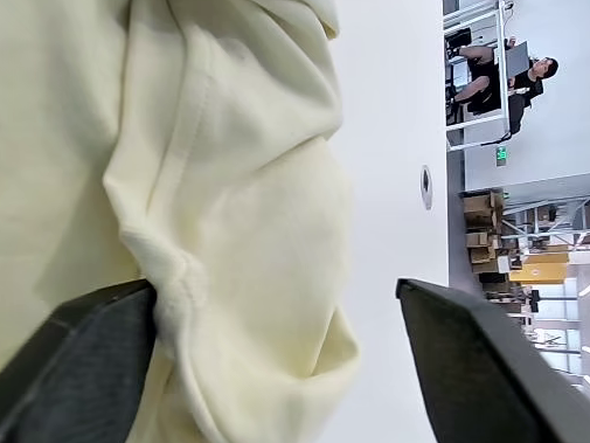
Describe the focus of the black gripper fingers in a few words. Blurry and out of focus
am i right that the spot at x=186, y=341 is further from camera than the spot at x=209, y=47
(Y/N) N.
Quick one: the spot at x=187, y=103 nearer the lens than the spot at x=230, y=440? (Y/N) N.
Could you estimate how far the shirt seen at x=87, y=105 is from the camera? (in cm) 10.0
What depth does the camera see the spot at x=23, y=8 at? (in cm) 9.1
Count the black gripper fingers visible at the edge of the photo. There are two black gripper fingers.
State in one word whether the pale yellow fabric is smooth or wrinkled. Wrinkled
